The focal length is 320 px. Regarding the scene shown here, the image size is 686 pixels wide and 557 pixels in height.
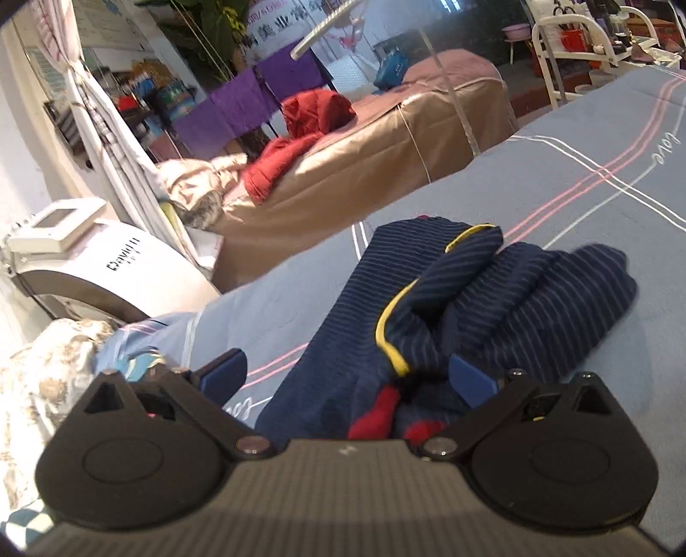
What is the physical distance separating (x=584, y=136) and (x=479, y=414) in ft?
1.511

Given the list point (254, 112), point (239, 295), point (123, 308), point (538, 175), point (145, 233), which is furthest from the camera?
point (254, 112)

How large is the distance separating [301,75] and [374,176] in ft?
4.537

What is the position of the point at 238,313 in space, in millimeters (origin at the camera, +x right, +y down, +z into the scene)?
(-184, 44, 507)

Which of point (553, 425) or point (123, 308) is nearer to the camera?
point (553, 425)

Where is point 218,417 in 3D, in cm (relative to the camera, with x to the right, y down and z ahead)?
(-3.3, 3.3, 7.1)

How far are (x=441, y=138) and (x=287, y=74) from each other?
1483 mm

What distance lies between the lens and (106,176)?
3.245ft

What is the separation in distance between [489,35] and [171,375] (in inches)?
155.57

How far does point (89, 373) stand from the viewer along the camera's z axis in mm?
588

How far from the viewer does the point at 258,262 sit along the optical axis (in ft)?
4.441

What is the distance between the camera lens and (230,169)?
1.601m

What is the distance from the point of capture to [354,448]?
0.063 meters

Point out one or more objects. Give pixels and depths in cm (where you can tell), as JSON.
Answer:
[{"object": "floral quilt", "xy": [47, 368]}, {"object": "navy striped garment", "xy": [493, 300]}, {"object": "blue-grey bed sheet", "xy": [600, 180], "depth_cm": 26.9}]

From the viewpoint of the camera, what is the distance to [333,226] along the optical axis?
127.5 cm

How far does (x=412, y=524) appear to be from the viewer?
42 millimetres

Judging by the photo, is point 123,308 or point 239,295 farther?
point 123,308

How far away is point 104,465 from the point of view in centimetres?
4.4
